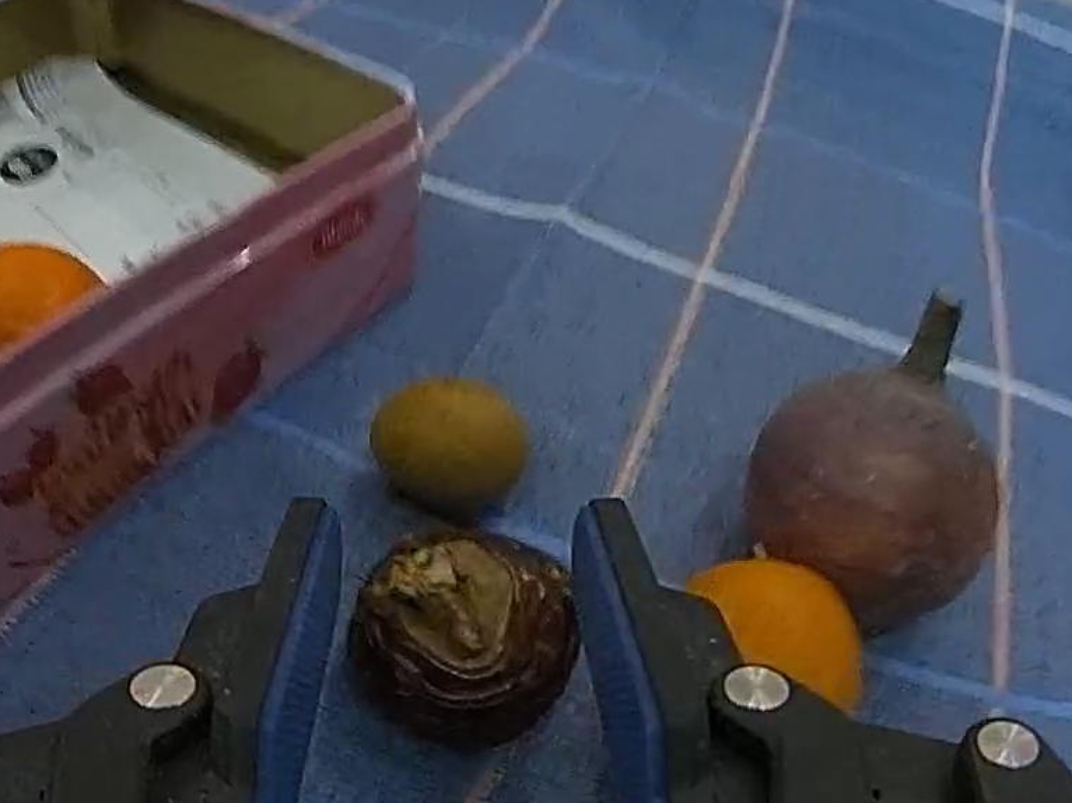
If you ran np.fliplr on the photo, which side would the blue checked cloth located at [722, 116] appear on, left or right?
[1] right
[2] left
2
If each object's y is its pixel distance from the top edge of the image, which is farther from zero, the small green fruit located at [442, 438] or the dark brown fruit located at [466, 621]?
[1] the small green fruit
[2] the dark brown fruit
2
